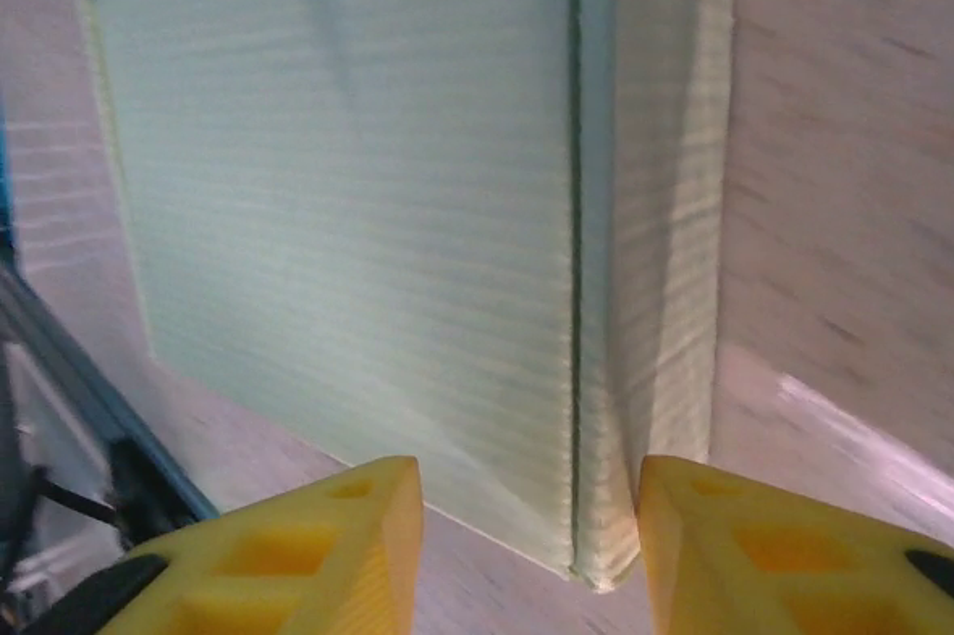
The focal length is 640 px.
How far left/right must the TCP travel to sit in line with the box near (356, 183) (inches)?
I'd say 1.3 inches to the left.
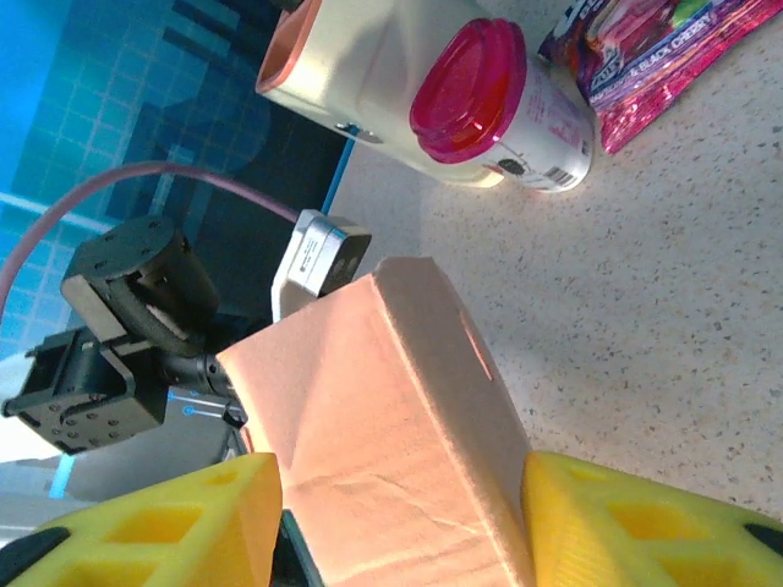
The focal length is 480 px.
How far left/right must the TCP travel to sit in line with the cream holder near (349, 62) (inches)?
I'd say 1.3 inches to the left.
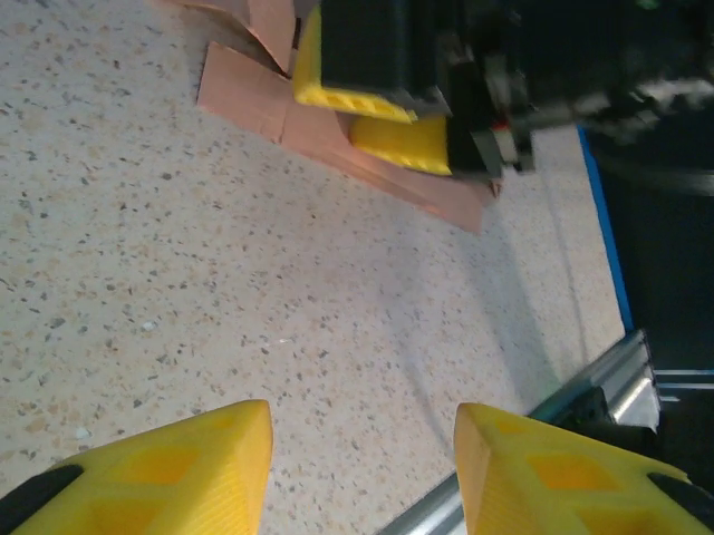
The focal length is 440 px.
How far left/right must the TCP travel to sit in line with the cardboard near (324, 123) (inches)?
I'd say 0.9 inches to the left.
